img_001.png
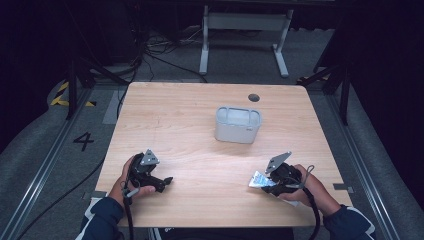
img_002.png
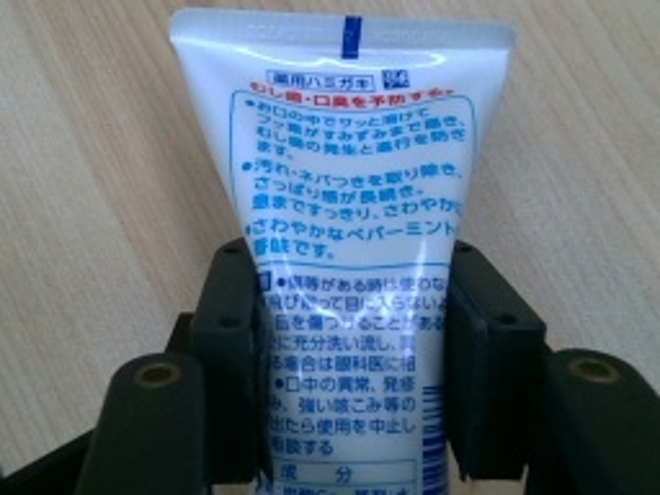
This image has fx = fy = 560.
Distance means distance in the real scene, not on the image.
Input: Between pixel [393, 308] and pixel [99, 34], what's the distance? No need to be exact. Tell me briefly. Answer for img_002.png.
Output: Estimated: 4 inches.
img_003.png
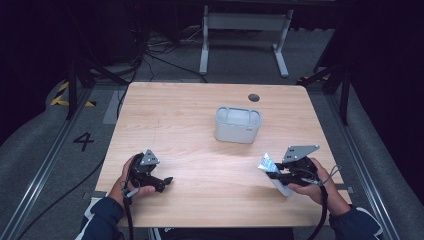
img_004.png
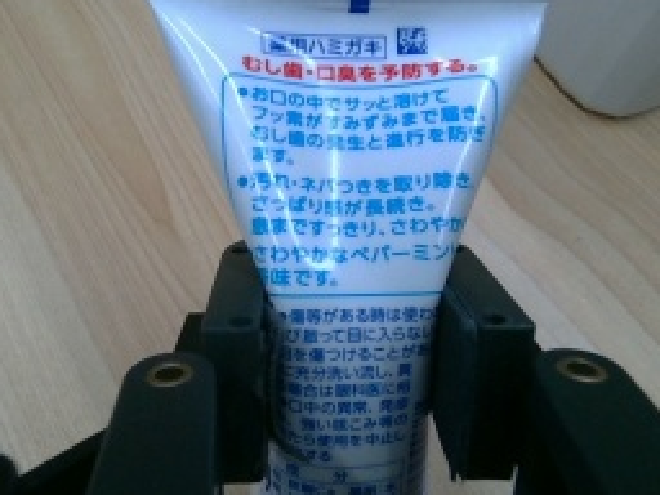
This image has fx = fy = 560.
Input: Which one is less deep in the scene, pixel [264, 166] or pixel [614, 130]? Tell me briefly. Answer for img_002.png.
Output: Going with pixel [264, 166].
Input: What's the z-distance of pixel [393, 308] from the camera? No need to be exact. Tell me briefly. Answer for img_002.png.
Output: Roughly 3 inches from the viewpoint.
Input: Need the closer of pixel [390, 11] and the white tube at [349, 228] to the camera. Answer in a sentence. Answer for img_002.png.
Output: I'd say the white tube at [349, 228].
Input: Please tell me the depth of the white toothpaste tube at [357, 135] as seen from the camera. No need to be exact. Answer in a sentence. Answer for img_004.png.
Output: The white toothpaste tube at [357, 135] sits about 3 inches away.
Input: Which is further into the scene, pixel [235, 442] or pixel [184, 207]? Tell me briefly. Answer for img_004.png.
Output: Pixel [184, 207], I'd say.
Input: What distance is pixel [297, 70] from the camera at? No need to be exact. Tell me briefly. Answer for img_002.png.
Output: Somewhere near 3 inches.
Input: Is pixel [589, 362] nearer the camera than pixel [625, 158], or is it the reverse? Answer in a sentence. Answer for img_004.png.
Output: It's pixel [589, 362].
